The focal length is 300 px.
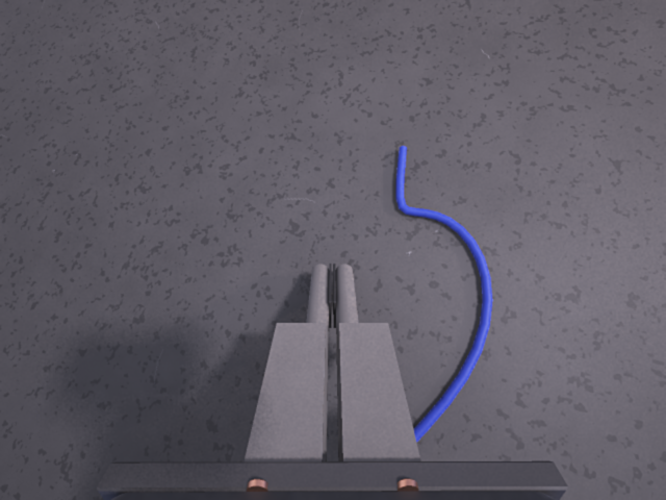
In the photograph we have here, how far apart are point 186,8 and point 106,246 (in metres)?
0.219

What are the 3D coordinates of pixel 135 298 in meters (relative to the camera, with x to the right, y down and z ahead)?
(-0.124, 0.031, 0.192)

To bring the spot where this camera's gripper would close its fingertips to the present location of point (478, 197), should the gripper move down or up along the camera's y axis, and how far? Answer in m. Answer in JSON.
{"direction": "up", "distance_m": 0.045}

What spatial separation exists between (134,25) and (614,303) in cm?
40.7

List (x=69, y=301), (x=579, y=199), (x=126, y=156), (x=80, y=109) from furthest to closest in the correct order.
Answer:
(x=80, y=109), (x=126, y=156), (x=69, y=301), (x=579, y=199)

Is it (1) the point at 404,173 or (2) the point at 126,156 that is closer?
(1) the point at 404,173

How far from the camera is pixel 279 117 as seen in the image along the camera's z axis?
0.217 meters

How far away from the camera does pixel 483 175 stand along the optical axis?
0.600 feet

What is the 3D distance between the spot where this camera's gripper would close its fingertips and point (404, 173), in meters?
0.078

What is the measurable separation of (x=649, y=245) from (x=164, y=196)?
290mm

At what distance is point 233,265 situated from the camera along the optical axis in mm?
189

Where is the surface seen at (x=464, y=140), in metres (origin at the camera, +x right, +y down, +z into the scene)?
(0.083, -0.069, 0.191)

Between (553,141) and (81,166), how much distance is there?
327 millimetres

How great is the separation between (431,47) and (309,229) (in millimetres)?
159

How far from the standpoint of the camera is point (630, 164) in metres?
0.172

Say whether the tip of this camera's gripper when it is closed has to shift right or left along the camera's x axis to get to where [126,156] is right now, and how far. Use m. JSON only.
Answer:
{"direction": "left", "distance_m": 0.154}

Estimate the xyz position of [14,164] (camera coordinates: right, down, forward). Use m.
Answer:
(-0.253, -0.068, 0.241)

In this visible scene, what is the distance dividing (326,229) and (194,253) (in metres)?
0.087

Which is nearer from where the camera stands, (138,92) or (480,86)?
(480,86)

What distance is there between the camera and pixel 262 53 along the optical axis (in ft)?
0.780

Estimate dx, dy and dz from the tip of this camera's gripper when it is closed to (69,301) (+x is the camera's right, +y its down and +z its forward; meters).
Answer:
(-0.171, 0.020, 0.030)

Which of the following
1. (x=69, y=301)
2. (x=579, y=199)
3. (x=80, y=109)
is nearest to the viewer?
(x=579, y=199)

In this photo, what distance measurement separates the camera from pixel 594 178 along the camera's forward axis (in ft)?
0.567

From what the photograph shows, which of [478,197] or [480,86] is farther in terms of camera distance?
[480,86]

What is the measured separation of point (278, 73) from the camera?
229 mm

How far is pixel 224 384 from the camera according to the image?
16.9 cm

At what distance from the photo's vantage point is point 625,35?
0.197 meters
